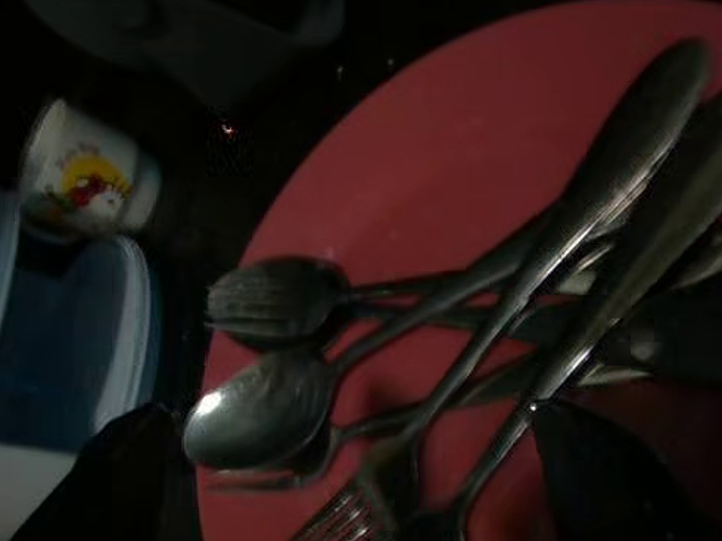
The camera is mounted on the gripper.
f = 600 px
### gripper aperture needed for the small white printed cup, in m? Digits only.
0.110

